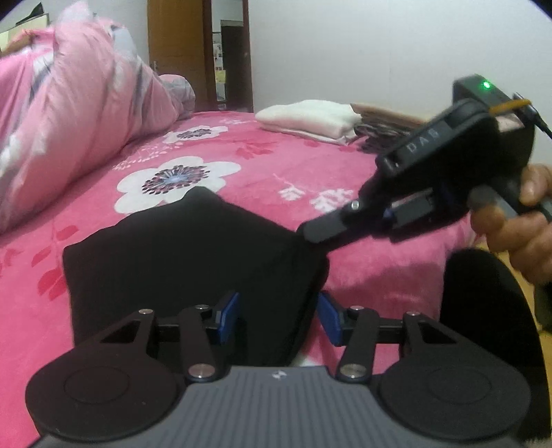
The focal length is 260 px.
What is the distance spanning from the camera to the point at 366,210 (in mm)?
148

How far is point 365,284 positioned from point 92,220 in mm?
415

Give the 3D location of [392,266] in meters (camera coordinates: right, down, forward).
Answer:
(0.110, 0.029, 0.228)

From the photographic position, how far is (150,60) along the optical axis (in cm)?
166.6

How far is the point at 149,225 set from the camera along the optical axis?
290 mm

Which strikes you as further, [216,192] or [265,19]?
[265,19]

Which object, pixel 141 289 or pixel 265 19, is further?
pixel 265 19

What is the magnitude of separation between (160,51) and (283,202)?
236.5 centimetres

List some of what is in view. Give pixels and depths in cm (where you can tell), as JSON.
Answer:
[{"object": "folded white garment", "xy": [311, 119], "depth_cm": 61.8}, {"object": "pink floral bedspread", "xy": [242, 145], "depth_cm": 61.2}, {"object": "bunched pink duvet", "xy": [69, 103]}, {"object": "black garment", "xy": [193, 255], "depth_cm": 24.5}]

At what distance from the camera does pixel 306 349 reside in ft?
0.552

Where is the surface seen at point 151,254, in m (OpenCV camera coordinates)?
(-0.131, 0.018, 0.247)

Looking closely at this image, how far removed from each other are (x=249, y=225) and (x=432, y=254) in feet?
0.666

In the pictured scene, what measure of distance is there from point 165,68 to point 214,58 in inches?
26.17

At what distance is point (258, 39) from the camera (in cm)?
164.7

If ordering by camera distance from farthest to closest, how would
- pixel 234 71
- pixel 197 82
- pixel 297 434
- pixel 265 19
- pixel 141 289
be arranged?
pixel 234 71 → pixel 197 82 → pixel 265 19 → pixel 141 289 → pixel 297 434

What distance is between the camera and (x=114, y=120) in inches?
17.39

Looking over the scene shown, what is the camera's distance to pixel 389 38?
102.2cm

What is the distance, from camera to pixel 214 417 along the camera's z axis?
0.146 feet
